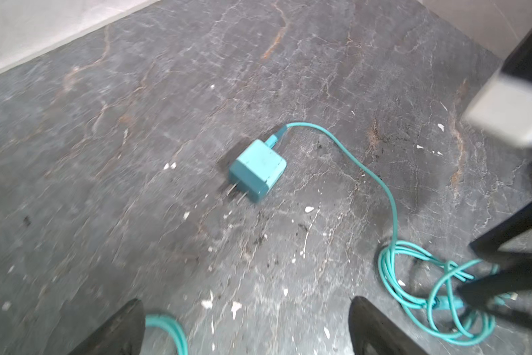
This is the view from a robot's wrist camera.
Question: How far apart sideways are the gripper tips and the teal plug at (258, 168), and in what direction, in cm? Answer in JSON. Count right as positive.
Answer: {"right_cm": 1.2}

Question: In the approach direction, what's the distance between the fingertips and the teal plug at (258, 168), in cm? Answer in JSON.
Answer: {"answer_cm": 13.4}

